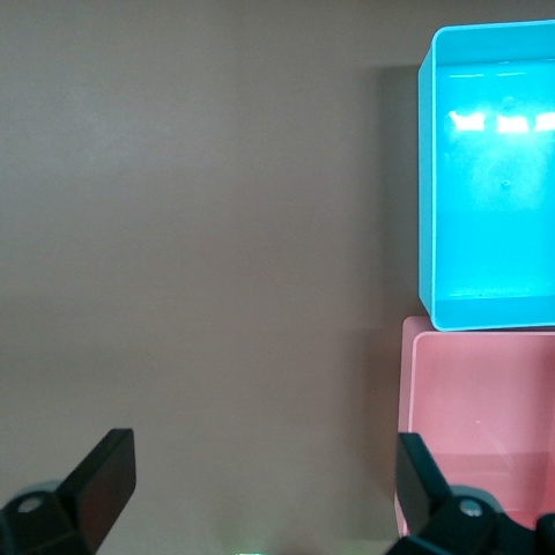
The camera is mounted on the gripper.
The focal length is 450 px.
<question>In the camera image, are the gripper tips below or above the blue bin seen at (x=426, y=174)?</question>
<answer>Below.</answer>
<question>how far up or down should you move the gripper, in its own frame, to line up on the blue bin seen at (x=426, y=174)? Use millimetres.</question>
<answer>141 millimetres up.</answer>
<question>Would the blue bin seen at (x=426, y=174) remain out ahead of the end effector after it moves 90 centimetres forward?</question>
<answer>No</answer>
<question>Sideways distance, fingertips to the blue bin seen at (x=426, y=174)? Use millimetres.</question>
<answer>164 millimetres to the right.</answer>
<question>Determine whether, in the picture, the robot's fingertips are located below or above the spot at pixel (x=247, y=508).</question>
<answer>Above.</answer>
